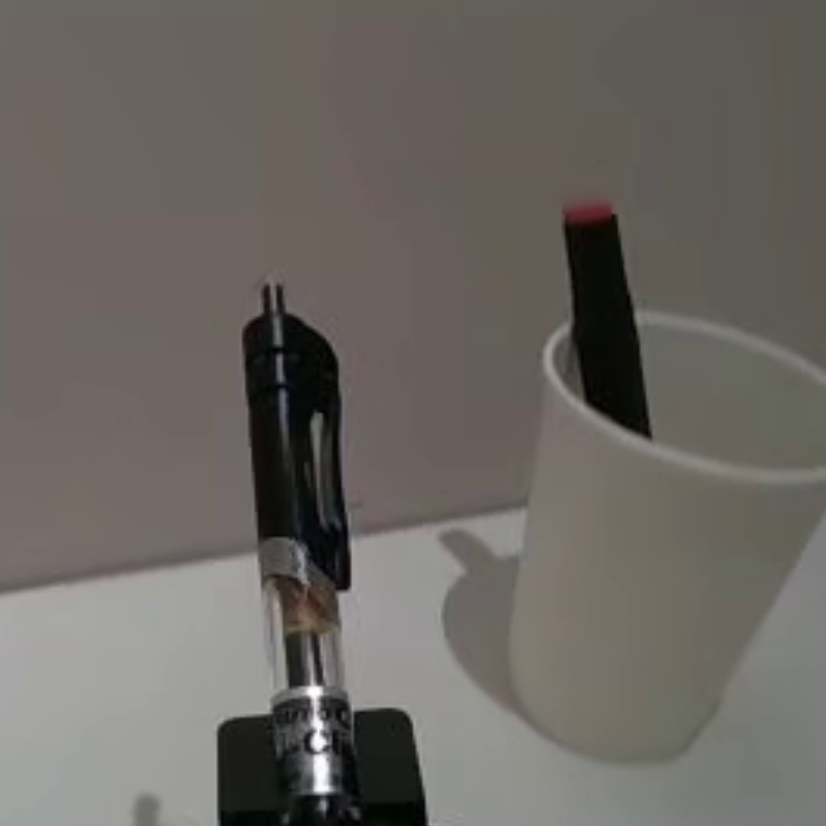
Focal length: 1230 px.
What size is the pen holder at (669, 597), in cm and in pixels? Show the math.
Actual span ≈ 12.8 cm
Opposite edges: (662, 758), (714, 323)
Apparent span = √((714 − 662)² + (758 − 323)²) = 438 px
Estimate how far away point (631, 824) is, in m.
0.335
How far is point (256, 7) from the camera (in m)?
0.328
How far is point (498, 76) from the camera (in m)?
0.371
